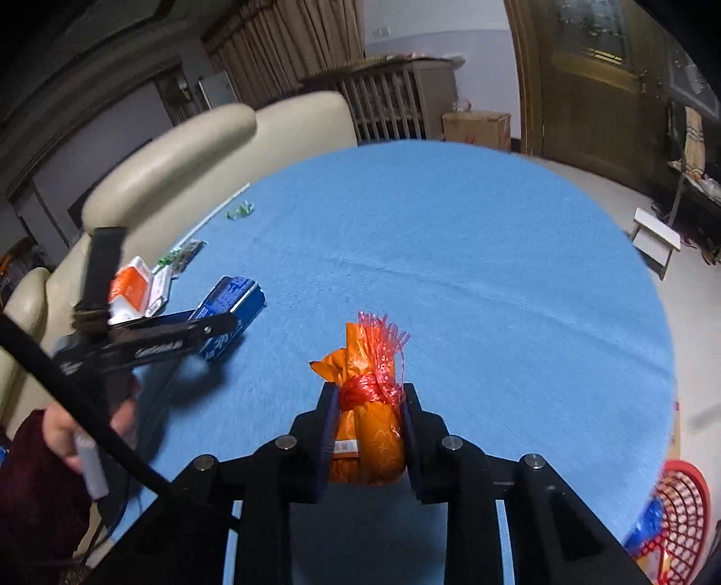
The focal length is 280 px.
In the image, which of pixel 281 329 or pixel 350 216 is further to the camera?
pixel 350 216

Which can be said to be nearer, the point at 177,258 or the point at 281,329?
the point at 281,329

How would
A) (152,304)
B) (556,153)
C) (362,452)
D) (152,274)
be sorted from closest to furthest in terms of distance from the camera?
1. (362,452)
2. (152,304)
3. (152,274)
4. (556,153)

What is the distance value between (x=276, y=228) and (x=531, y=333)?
1.202 ft

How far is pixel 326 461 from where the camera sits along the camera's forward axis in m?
0.080

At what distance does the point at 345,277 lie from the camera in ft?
0.928

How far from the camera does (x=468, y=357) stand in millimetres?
193

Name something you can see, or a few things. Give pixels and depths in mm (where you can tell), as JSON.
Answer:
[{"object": "orange packet", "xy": [367, 427], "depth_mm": 95}, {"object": "red basket", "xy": [680, 508]}]

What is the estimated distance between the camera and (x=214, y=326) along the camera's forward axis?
20.5 centimetres

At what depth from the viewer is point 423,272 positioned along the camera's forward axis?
262 mm

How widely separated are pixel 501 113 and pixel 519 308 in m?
2.294

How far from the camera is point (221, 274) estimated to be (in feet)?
1.162

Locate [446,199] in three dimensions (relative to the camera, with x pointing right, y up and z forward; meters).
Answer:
(0.111, 0.160, 0.342)

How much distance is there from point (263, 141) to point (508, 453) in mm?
806

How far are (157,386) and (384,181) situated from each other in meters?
0.444

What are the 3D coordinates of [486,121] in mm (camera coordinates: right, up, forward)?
(843, 1354, 1423)

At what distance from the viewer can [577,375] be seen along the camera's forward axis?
0.510 ft

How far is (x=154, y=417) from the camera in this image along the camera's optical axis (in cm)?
22.1
